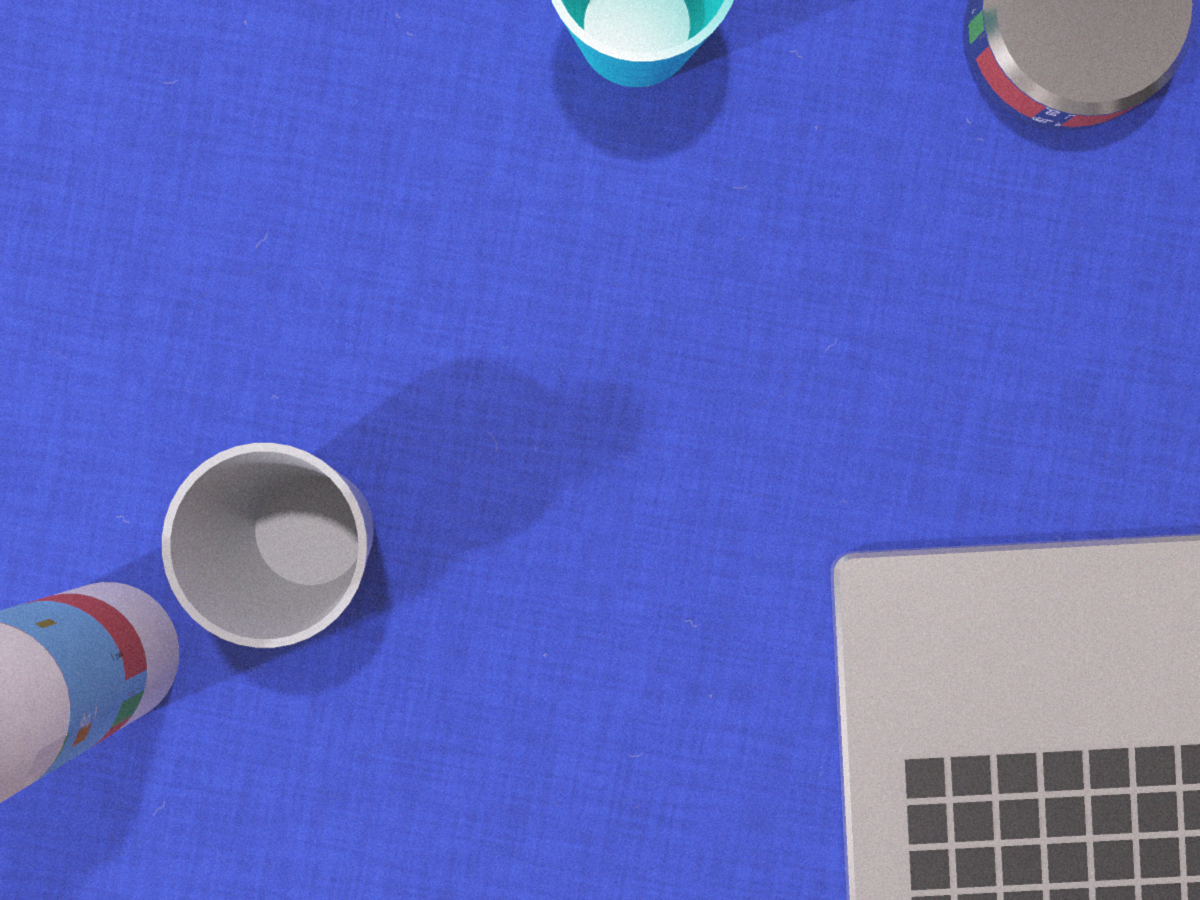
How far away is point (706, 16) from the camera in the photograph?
513mm

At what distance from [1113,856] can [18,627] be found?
433 mm

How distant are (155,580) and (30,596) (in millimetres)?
53

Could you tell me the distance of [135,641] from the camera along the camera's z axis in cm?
51.0

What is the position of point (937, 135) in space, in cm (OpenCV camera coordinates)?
(14.1, -13.2, 55.4)

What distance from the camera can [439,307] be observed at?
554mm

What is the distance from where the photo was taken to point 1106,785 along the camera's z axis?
544 millimetres

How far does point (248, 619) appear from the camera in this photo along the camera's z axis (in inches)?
19.48

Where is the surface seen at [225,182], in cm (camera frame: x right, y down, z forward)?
(-15.7, -11.2, 55.4)

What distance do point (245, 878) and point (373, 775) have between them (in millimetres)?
69

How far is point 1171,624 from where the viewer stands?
21.42 inches

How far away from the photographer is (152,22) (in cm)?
55.3

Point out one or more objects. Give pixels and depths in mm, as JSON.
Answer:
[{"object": "cup", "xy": [266, 544], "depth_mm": 551}]

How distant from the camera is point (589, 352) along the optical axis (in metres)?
0.56

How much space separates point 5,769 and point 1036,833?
0.39 metres
